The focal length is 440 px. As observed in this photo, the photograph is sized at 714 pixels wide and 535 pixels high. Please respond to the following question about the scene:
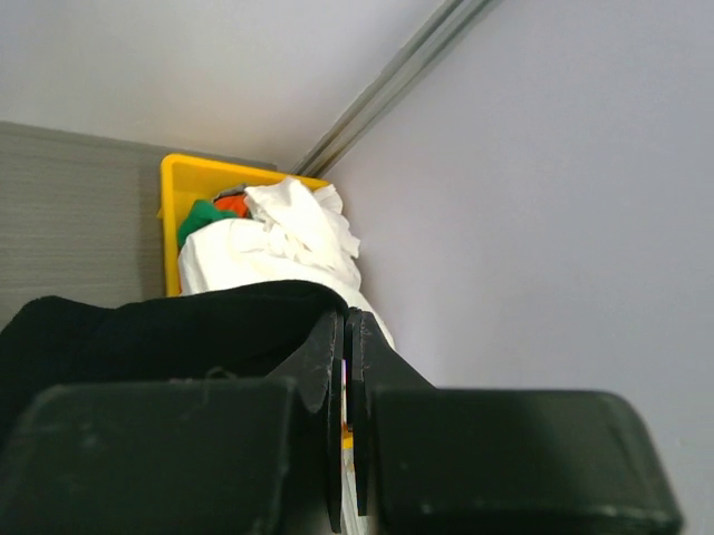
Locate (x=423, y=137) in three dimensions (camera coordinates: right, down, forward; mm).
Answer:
(78, -156, 527)

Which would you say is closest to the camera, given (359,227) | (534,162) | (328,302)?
(328,302)

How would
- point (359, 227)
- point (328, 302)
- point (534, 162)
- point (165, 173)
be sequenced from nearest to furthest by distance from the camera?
point (328, 302) < point (534, 162) < point (165, 173) < point (359, 227)

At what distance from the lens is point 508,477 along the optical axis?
0.099ft

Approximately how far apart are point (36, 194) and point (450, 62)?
485mm

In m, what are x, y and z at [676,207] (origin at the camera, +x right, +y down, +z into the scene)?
(0.238, -0.044, 0.324)

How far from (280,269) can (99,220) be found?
233 millimetres

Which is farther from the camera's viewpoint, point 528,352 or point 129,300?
point 129,300

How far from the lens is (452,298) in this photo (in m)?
0.491

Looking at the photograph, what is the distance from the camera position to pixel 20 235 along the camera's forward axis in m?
0.454

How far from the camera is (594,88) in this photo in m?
0.371

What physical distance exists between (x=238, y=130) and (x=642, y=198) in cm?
48.2

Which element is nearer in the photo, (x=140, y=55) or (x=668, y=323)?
(x=668, y=323)

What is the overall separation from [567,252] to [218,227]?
342 millimetres

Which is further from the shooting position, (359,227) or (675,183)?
(359,227)

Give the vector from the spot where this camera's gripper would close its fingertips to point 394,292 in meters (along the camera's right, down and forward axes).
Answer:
(0.049, 0.015, 0.417)

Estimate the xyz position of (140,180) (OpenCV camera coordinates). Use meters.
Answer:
(-0.278, -0.111, 0.552)

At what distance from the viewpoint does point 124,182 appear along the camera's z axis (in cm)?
54.0

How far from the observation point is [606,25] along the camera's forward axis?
36.4cm

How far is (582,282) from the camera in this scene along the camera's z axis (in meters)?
0.377

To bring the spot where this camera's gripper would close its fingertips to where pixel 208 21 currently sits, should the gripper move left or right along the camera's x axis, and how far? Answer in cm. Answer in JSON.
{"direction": "left", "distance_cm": 14.6}

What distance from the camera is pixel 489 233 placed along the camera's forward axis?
45.4 cm

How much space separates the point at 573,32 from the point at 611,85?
0.065 meters

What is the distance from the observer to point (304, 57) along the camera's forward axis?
497mm

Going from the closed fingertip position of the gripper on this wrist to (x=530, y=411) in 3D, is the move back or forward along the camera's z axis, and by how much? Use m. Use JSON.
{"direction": "back", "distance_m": 0.116}

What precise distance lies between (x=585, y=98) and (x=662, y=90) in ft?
0.193

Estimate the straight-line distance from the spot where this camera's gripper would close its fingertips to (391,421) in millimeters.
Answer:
116
